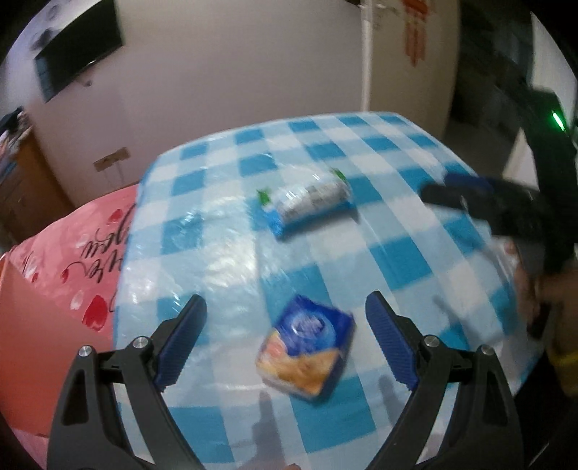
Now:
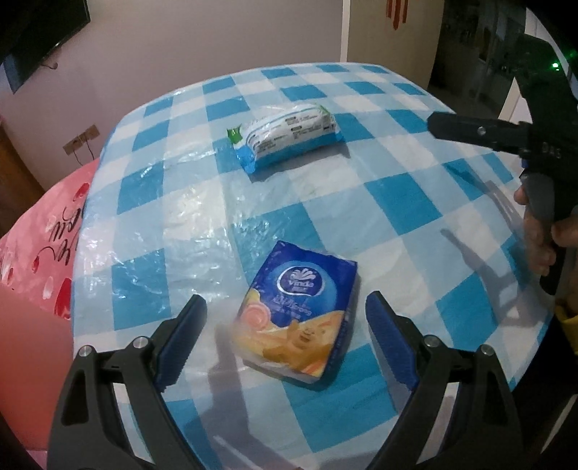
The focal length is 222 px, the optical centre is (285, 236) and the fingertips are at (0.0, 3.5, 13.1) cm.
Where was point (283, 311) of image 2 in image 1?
[295, 346]
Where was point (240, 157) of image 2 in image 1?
[268, 219]
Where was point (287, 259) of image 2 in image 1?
[301, 309]
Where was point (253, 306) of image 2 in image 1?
[274, 341]
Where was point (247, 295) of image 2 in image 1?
[269, 333]
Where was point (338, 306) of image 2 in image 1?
[336, 346]
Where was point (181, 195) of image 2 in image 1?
[218, 247]
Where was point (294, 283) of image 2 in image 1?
[305, 328]
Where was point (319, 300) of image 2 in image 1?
[322, 342]
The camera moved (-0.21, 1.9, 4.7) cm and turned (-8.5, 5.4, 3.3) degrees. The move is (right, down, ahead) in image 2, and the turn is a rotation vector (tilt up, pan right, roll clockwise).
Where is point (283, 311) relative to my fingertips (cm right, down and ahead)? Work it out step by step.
Same point in image 1: (295, 346)
Lens distortion: small
Corrected for the turn = (295, 346) rotated by (8.5, -5.4, -3.3) degrees = (279, 307)
Parallax in x = 279 − 283 = -4 px, too small to triangulate
Depth by eye ≈ 11.5 cm
Right of the camera = (x − centre x) × depth / focal length = (283 − 285) × 11.5 / 222 = -0.1 cm
Down from the camera = (y − centre y) × depth / focal length = (311 − 236) × 11.5 / 222 = 3.9 cm
Offset = (right, down, depth) − fingertips = (-0.1, 3.9, 11.5) − (0.0, 3.5, 13.1) = (-0.1, 0.4, -1.6) cm
Would the fingertips close on that exact spot? yes
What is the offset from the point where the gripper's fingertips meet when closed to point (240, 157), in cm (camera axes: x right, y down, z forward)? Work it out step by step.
Same point in image 1: (268, 219)
Lens distortion: too large to triangulate
Depth by eye ≈ 18.9 cm
Right of the camera ≈ -4.1 cm
Down from the camera ≈ -7.1 cm
Offset = (right, down, depth) − fingertips = (-4.1, -7.1, 18.9) − (0.0, 3.5, 13.1) = (-4.1, -10.6, 5.8) cm
Would the fingertips close on that exact spot? no
